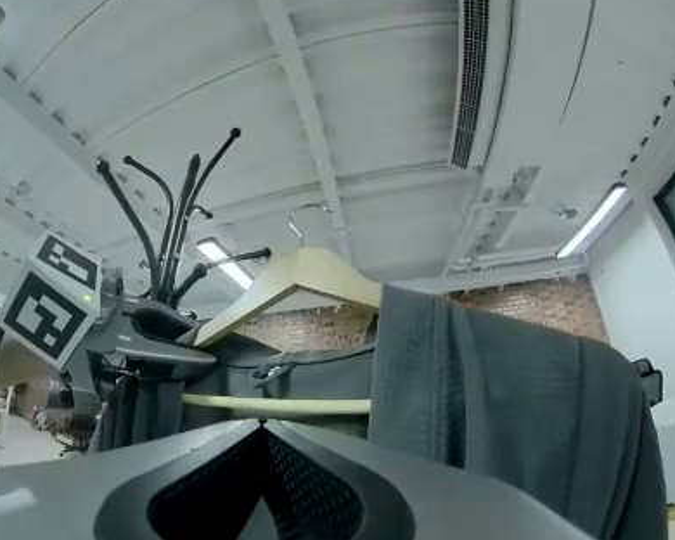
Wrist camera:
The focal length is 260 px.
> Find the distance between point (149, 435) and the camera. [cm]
About 16.8 cm from the camera.
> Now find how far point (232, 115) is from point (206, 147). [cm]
Somewhere around 34.2 cm.
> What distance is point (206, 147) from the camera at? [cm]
168.5 cm or so.
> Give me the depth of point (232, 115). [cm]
Approximately 151.9 cm.
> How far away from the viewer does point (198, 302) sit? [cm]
I'd say 381.3 cm.
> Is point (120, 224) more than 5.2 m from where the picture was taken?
No.
